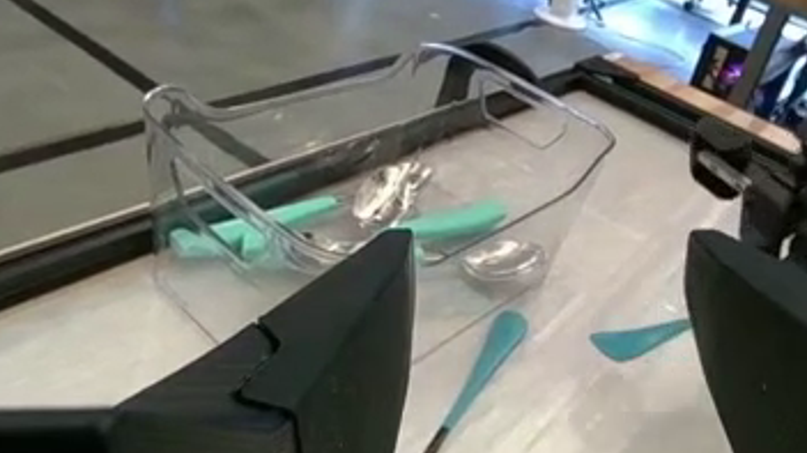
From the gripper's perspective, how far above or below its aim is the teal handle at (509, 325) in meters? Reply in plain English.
A correction of 0.21 meters down.
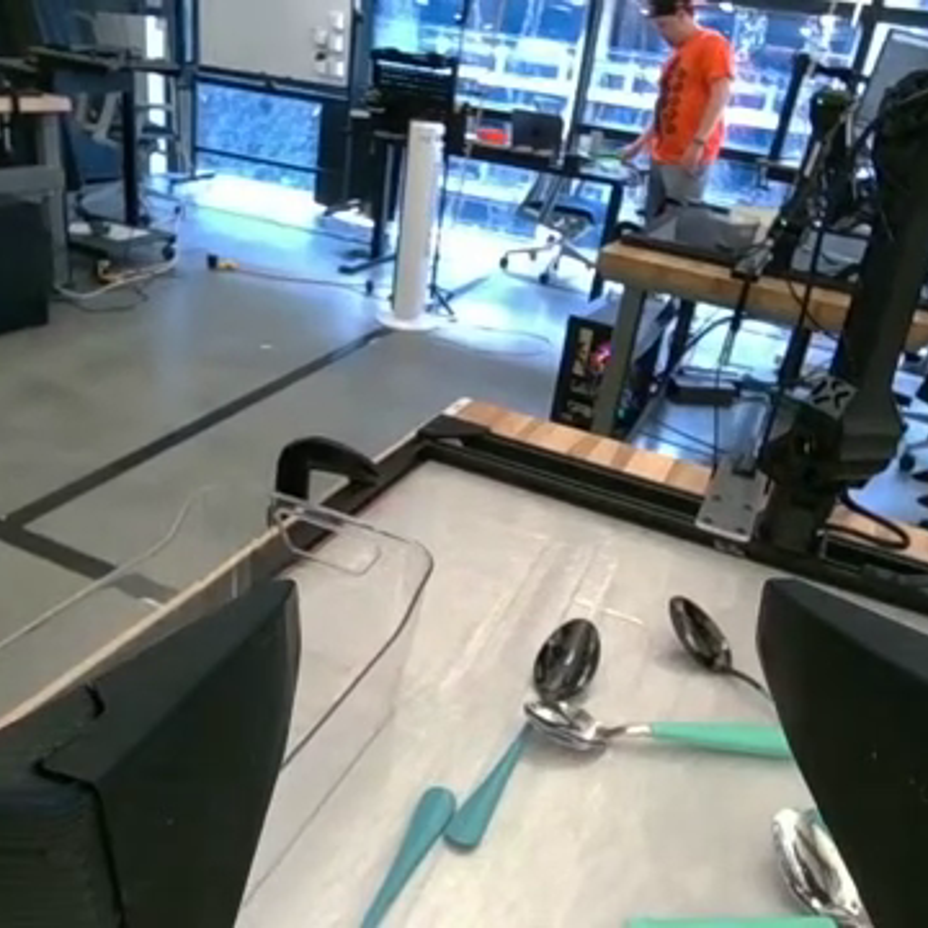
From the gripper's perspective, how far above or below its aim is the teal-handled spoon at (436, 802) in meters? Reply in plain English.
A correction of 0.28 meters down.
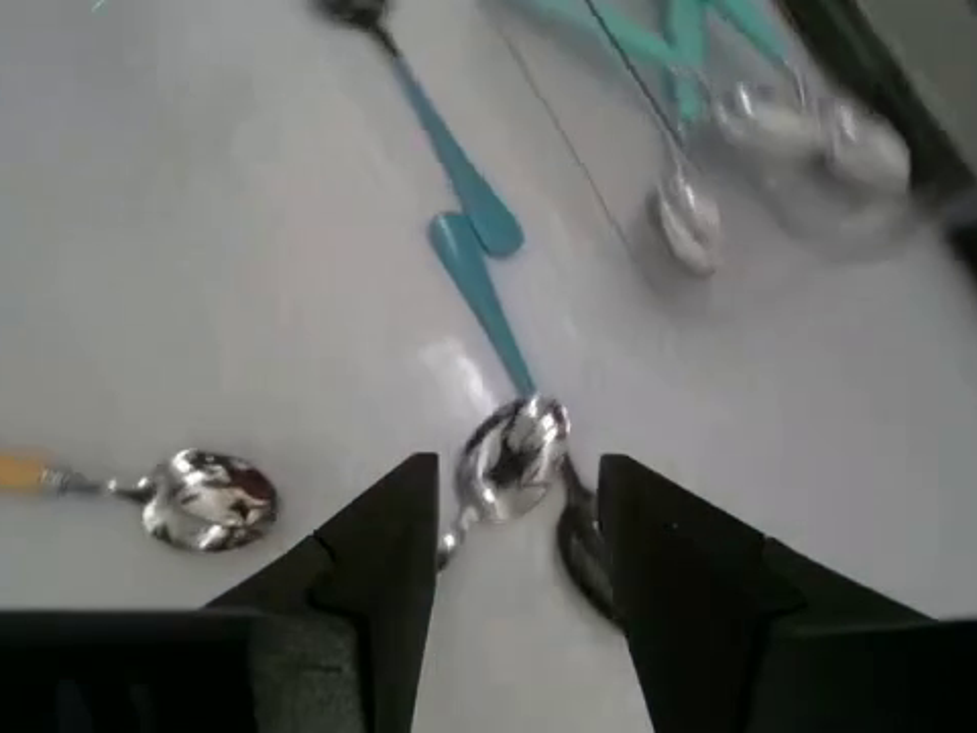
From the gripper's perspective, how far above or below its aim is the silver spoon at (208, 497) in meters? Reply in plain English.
A correction of 0.09 meters down.
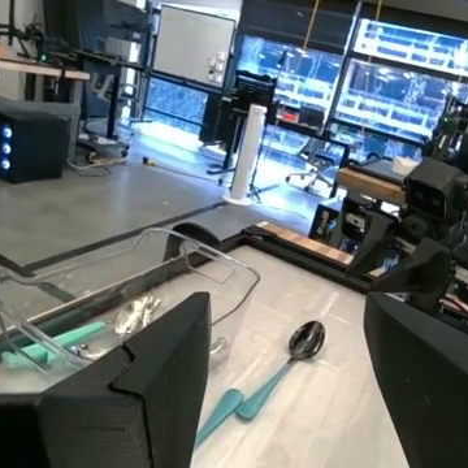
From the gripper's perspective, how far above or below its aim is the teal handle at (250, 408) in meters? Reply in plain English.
A correction of 0.26 meters down.
